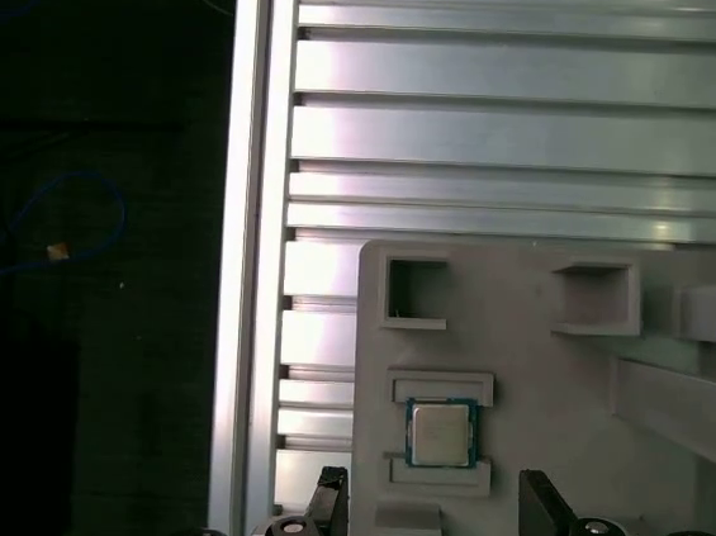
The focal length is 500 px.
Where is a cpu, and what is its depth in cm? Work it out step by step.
Pixel: (441, 431)
Edges: (407, 433), (478, 433)
Span in pixels = 478 - 407 = 71 px
True span ≈ 3.8 cm
Depth = focal length · true span / span in pixels = 500 · 3.8 / 71 = 26.8 cm
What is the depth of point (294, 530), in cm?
10.5
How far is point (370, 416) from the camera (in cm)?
27.8
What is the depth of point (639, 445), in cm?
27.6
